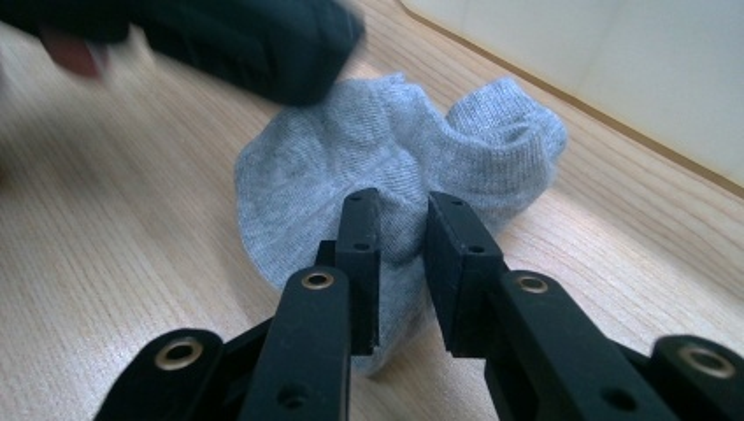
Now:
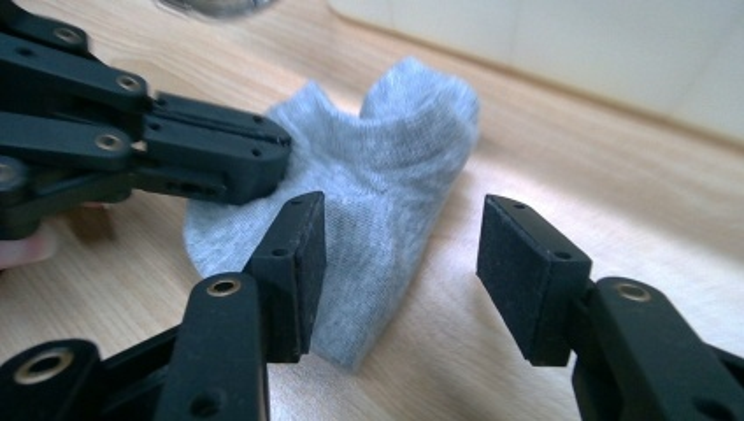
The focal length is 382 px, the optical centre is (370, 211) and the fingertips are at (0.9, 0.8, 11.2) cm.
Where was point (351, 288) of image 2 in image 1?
[390, 284]
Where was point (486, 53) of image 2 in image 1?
[555, 76]
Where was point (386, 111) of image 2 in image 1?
[470, 127]
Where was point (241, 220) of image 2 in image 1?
[297, 204]
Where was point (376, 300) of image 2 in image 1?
[411, 298]
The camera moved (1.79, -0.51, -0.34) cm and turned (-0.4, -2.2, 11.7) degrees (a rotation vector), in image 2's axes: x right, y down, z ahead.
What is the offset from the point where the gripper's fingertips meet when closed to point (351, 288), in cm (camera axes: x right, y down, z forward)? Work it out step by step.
Same point in image 1: (390, 284)
Lens distortion: small
Without the rotation = (390, 284) rotated by (0.4, 2.2, -11.7) degrees = (419, 274)
Disparity in x = 419 - 351 = 68 px
Pixels from centre = 419 - 370 = 49 px
Depth = (focal length × move right - pixels from centre × move ahead) / disparity = (382 × 1.79 - 49 × (-0.34)) / 68 = (683.78 - (-16.66)) / 68 = 700.44 / 68 = 10.3 cm
Right of the camera = (x - centre x) × depth / focal length = (351 - 370) × 10.3 / 382 = -0.5 cm
Down from the camera = (y - centre y) × depth / focal length = (288 - 211) × 10.3 / 382 = 2.1 cm
From the fingertips = (right, down, depth) - fingertips = (-0.5, 2.1, 10.3) - (0.9, 0.8, 11.2) = (-1.4, 1.3, -0.9) cm
If I closed now, would that point be between the fingertips? yes
